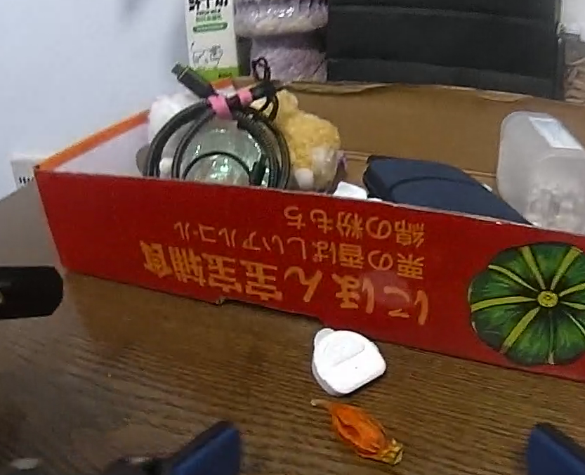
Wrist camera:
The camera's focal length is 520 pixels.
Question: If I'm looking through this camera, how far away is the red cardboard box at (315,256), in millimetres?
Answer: It's 222 millimetres away.

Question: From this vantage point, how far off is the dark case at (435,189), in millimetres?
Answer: It's about 259 millimetres away.

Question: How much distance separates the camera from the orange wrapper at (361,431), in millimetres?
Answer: Depth: 174 millimetres.

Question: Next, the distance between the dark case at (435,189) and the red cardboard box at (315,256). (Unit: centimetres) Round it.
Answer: ~8 centimetres

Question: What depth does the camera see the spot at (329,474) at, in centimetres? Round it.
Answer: Around 17 centimetres.

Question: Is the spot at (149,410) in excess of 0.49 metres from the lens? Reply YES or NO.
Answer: NO

